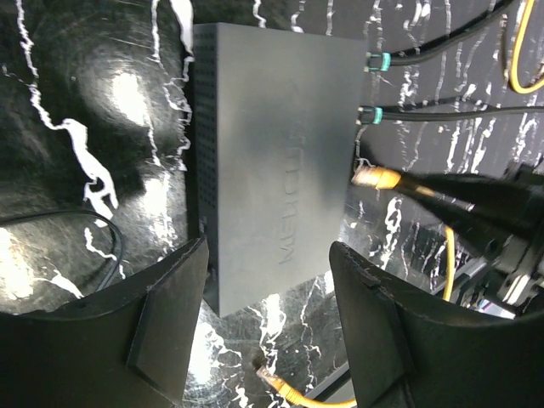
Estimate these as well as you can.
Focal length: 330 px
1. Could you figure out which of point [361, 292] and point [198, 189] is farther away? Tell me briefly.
Checking point [361, 292] against point [198, 189], the farther from the camera turns out to be point [198, 189].
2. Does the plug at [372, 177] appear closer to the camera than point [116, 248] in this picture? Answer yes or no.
No.
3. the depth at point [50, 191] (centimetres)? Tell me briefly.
From where the picture was taken, point [50, 191] is about 14.3 cm away.
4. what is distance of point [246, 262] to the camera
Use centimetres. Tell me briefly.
Relative to the camera, point [246, 262] sits at a depth of 19.6 cm.
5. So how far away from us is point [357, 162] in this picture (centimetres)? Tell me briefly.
Point [357, 162] appears at a camera distance of 26.3 cm.
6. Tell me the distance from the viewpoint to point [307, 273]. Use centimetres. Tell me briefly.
The camera sees point [307, 273] at a depth of 23.7 cm.
